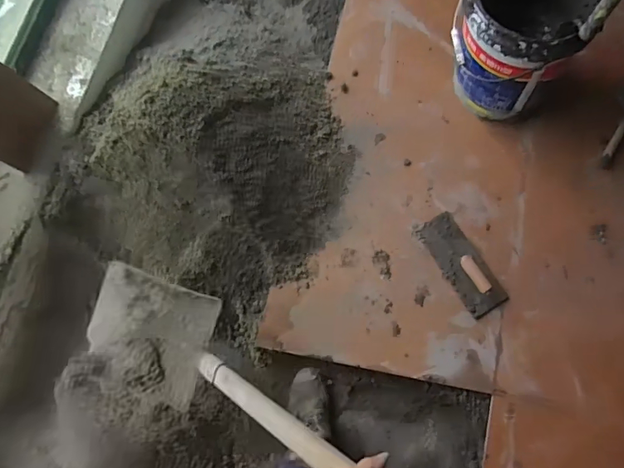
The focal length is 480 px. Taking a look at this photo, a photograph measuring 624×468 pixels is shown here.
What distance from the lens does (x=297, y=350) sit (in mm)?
1173

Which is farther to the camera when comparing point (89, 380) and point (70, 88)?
point (70, 88)

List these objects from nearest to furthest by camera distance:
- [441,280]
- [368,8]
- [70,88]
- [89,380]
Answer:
[89,380]
[441,280]
[70,88]
[368,8]

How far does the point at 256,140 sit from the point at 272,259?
0.958ft

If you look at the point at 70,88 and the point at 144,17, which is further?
the point at 144,17

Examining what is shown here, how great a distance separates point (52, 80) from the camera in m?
1.32

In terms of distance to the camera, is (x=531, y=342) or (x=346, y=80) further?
(x=346, y=80)

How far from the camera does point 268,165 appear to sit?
47.01 inches

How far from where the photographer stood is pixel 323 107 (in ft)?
4.38

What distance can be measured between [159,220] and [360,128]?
1.875 feet

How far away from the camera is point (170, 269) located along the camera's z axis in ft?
4.26

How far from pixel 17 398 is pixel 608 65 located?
179.5 centimetres

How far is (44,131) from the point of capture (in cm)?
128.0

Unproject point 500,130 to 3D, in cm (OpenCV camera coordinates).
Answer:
(52.6, -28.8, 125.6)

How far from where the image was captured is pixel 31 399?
1.31m

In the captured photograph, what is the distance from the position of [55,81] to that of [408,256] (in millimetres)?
987

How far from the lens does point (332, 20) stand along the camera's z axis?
4.741 feet

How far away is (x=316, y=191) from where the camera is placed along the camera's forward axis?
1.24 meters

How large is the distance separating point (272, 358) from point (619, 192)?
99.3 cm

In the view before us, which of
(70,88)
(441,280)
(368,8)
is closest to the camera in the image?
(441,280)

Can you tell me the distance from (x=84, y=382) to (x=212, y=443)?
0.34m

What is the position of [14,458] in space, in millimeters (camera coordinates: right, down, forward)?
(-715, 555, 1292)

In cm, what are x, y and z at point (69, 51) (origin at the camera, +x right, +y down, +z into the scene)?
(-59.4, -45.7, 132.7)
